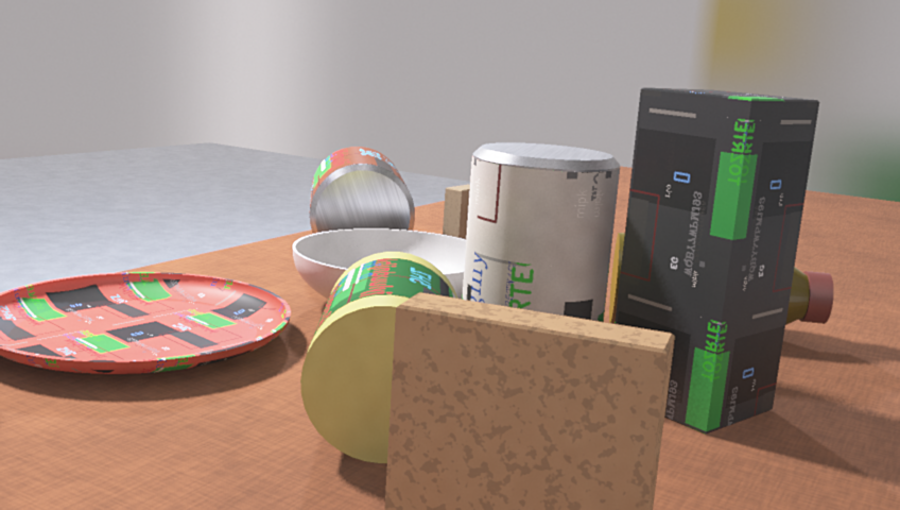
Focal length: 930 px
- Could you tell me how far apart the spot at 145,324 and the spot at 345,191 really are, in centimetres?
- 19 centimetres
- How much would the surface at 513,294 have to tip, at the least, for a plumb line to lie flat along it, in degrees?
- 0°
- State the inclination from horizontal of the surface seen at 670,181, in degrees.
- 90°
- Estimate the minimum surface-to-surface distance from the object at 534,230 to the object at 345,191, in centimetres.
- 15 centimetres
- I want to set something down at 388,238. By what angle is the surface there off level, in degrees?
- 80°
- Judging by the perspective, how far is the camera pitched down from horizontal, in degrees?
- 13°
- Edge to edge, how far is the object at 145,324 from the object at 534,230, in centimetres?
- 9 centimetres
